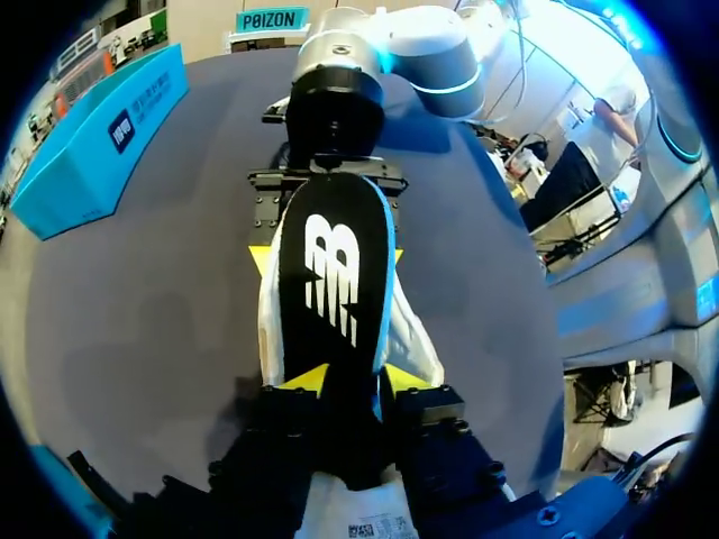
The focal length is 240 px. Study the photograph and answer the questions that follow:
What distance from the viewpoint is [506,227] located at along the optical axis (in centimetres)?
31.1

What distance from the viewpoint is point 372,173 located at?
6.94 inches

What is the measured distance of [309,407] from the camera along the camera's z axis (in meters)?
0.078

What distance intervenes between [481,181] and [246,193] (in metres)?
0.355

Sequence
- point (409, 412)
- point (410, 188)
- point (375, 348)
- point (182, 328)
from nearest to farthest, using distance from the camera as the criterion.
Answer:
point (409, 412) < point (375, 348) < point (182, 328) < point (410, 188)

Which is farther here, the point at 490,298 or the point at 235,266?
the point at 490,298

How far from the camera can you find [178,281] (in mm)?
188

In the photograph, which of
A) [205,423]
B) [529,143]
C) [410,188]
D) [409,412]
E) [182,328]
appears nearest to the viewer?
[409,412]

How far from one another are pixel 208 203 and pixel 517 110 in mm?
2700

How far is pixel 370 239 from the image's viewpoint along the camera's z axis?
0.339 ft

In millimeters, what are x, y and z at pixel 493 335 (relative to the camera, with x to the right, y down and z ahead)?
(159, 70, 239)

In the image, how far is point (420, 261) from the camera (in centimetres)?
25.2

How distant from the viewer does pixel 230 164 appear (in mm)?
249

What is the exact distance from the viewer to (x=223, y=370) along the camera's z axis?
0.563 ft

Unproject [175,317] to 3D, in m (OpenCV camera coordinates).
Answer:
(-0.174, 0.040, 0.176)

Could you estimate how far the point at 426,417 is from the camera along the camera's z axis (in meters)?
0.071

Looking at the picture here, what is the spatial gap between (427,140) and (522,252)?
240 millimetres

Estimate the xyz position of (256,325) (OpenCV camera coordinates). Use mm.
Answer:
(-89, 44, 193)

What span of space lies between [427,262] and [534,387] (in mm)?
230

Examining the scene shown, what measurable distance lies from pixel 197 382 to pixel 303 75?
0.257 m

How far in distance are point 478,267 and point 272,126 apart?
0.350 m

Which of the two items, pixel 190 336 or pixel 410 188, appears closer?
pixel 190 336
